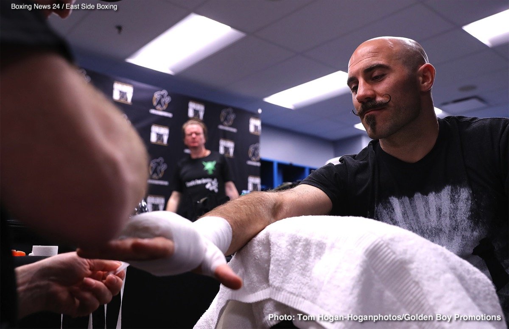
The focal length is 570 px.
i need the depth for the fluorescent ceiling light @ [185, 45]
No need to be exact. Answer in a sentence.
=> Along the camera's viewing axis, the fluorescent ceiling light @ [185, 45] is 15 ft out.
